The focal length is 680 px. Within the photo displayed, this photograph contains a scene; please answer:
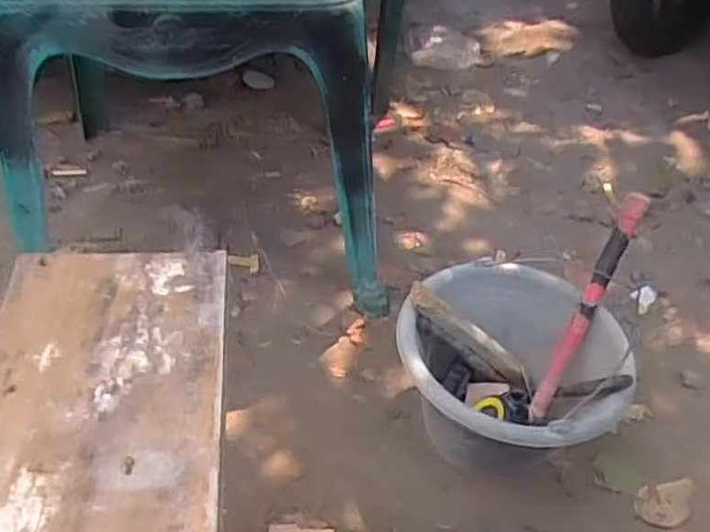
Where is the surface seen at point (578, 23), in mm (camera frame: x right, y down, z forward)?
(525, -571, 1607)

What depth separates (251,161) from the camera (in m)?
1.207

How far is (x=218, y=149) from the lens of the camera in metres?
1.213

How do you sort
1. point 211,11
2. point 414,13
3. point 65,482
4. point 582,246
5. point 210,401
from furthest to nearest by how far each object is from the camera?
point 414,13
point 582,246
point 211,11
point 210,401
point 65,482

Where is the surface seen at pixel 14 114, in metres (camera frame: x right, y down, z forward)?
(-0.379, -0.169, 0.742)

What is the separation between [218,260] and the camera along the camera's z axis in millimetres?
564

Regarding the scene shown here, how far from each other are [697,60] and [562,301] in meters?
1.013

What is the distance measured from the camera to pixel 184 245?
3.279ft

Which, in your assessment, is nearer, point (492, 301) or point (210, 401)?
point (210, 401)

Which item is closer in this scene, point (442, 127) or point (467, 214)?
point (467, 214)

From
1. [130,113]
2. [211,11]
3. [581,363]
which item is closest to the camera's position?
[211,11]

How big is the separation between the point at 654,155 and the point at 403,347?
78.6 cm

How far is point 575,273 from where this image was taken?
1035 mm

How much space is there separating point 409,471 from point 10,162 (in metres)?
0.590

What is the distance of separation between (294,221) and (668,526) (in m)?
0.667

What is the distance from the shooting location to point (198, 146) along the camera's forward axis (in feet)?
3.970

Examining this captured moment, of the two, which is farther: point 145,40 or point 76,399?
point 145,40

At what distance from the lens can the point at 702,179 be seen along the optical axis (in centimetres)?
124.8

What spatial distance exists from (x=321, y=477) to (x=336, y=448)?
0.145ft

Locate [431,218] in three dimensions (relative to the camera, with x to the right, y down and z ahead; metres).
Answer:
(0.127, -0.080, 1.129)

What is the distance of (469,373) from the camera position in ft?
2.703

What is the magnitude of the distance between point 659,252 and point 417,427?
1.721 ft

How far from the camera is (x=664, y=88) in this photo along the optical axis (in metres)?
1.481
